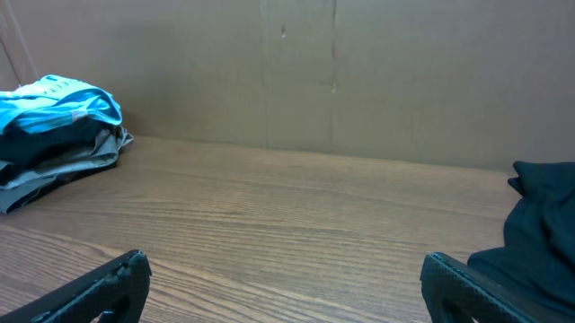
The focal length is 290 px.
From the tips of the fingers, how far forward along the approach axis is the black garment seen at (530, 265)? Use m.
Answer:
Around 0.176 m to go.
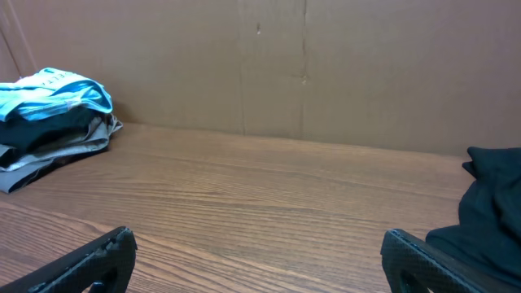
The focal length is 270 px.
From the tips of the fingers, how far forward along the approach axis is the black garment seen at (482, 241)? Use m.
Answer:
Around 0.175 m to go.
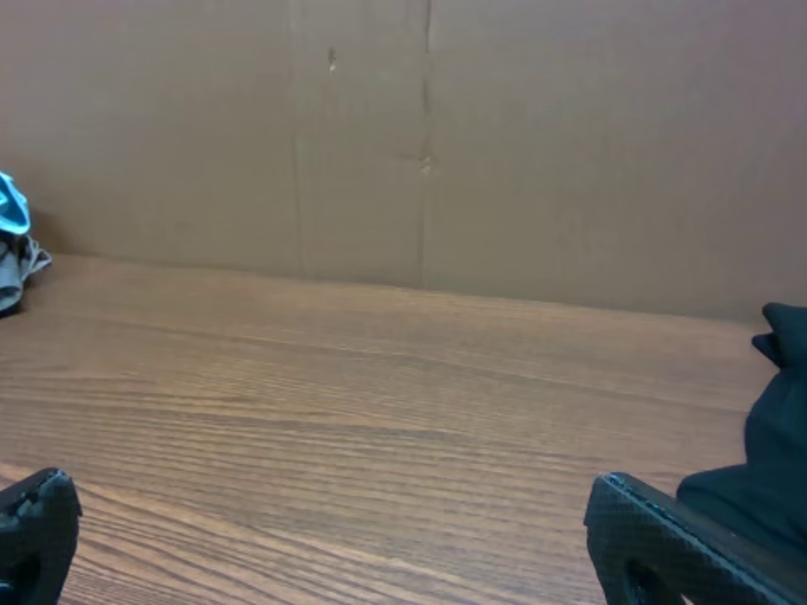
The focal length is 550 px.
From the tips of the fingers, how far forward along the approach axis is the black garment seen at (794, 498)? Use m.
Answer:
Around 0.175 m to go.
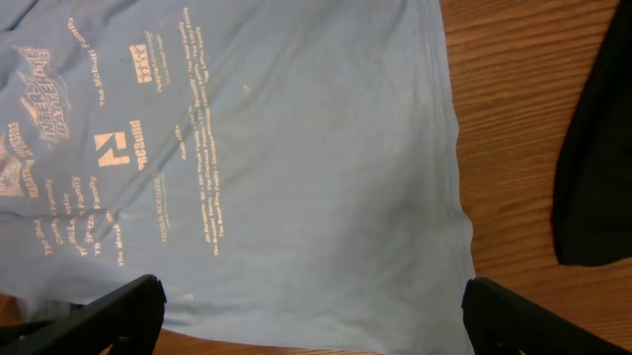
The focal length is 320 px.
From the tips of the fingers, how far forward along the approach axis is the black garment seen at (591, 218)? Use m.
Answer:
Around 0.157 m to go.
